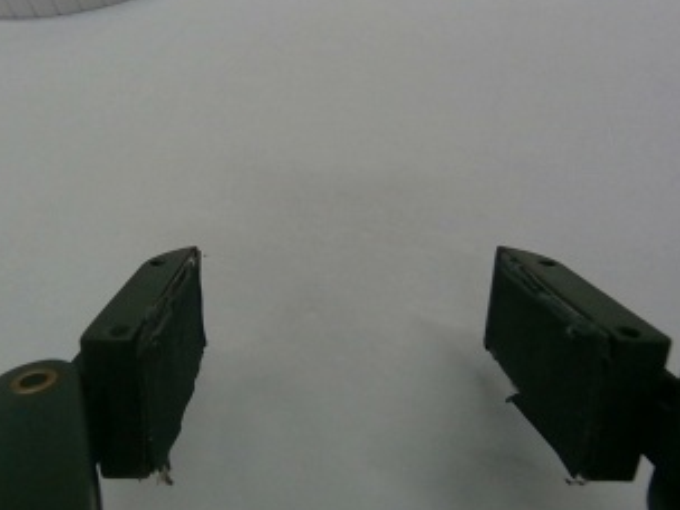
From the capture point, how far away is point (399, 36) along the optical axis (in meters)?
0.191

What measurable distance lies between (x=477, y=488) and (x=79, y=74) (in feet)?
0.626

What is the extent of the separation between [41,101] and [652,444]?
0.201m

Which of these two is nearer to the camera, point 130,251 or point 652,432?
point 652,432

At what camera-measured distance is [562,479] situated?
107mm

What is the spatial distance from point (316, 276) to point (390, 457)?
4.9cm

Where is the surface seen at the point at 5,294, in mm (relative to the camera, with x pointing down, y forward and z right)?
(11, 128, -93)

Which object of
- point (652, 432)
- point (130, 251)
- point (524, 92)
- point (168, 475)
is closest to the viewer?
point (652, 432)

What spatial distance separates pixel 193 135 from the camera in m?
0.162

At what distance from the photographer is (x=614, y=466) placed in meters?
0.072

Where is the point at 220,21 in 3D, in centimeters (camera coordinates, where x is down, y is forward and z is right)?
(-9.7, 19.8, -5.0)

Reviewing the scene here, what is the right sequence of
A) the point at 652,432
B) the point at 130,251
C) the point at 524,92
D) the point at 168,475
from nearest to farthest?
the point at 652,432 < the point at 168,475 < the point at 130,251 < the point at 524,92

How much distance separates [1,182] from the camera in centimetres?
15.0

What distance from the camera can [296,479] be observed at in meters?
0.105

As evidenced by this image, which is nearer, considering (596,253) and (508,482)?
(508,482)

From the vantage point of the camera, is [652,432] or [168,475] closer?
[652,432]

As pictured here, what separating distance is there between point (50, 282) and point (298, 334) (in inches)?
2.83

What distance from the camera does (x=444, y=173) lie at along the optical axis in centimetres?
15.3

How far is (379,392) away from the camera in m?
0.116

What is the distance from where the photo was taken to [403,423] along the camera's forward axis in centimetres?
11.2

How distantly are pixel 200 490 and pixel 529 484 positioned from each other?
7.1cm

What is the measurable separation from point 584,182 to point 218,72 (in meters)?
0.131

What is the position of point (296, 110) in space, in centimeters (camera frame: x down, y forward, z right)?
(-5.0, 16.8, -1.5)
